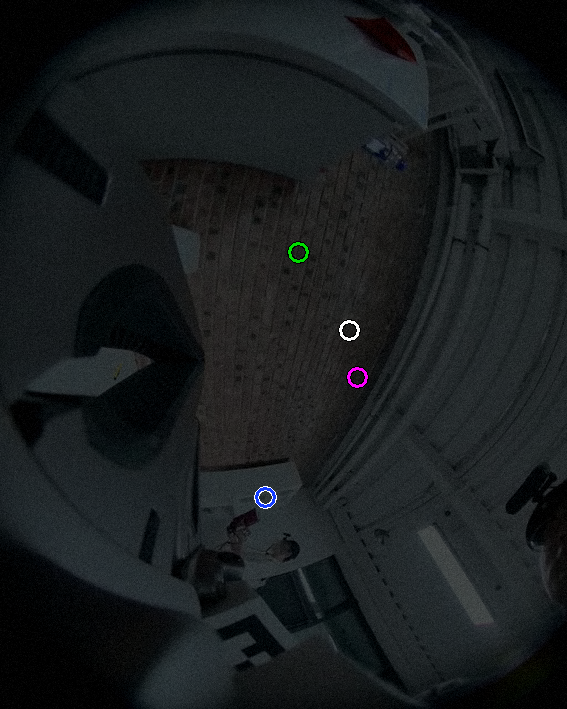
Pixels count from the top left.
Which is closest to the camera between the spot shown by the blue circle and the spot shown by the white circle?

Closer: the spot shown by the white circle

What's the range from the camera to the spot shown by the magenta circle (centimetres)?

I'd say 124.4 cm.

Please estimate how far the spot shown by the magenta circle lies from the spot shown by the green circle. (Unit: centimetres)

Best guess: 97.4 cm.

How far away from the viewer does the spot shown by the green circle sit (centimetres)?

Close to 70.1 cm.

